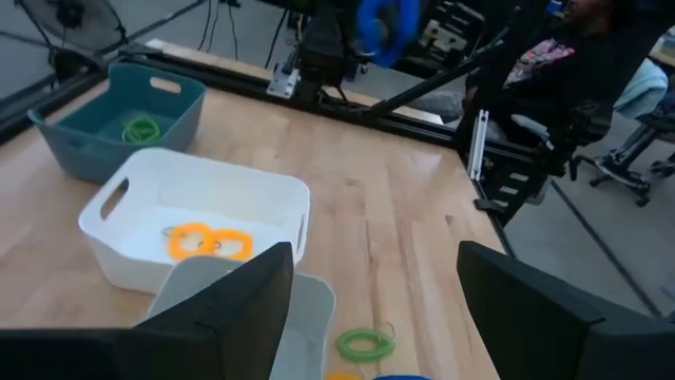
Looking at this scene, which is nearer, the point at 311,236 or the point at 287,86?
the point at 311,236

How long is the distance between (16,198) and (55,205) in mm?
39

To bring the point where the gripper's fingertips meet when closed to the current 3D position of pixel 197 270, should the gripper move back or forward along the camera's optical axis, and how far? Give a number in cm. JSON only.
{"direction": "forward", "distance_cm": 18.6}

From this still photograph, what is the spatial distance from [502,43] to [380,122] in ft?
0.916

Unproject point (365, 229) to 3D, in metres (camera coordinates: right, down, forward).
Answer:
(0.036, 0.052, 0.495)

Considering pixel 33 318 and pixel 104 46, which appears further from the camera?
pixel 104 46

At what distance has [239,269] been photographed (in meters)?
0.085

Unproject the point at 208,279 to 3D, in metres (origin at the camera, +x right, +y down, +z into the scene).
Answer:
(-0.118, 0.077, 0.305)

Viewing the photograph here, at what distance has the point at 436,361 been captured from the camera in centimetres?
36.4

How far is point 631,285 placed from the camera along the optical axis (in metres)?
2.024

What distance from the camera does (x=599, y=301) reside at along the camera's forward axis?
0.066 meters

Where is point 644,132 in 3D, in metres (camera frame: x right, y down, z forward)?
(2.867, -0.574, 3.181)

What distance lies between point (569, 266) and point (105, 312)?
2.333 meters

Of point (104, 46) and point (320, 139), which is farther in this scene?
point (104, 46)

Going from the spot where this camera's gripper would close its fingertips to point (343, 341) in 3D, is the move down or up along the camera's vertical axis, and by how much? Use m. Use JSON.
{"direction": "down", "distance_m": 0.134}

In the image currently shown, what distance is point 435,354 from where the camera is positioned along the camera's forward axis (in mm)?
371

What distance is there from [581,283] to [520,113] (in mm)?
1191

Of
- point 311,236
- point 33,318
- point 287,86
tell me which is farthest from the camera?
point 287,86

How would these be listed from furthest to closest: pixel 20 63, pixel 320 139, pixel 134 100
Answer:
pixel 20 63, pixel 320 139, pixel 134 100

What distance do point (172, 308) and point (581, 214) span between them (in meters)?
3.076

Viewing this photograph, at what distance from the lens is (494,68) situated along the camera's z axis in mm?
678

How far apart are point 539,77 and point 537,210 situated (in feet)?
4.615

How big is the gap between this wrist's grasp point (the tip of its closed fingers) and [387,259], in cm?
36.3

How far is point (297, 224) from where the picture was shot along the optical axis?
421mm

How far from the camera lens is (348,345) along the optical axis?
0.352m

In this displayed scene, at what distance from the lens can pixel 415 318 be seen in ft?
1.314

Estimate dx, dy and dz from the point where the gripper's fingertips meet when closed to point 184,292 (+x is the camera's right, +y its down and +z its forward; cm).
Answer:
(-14.5, 6.7, 18.4)
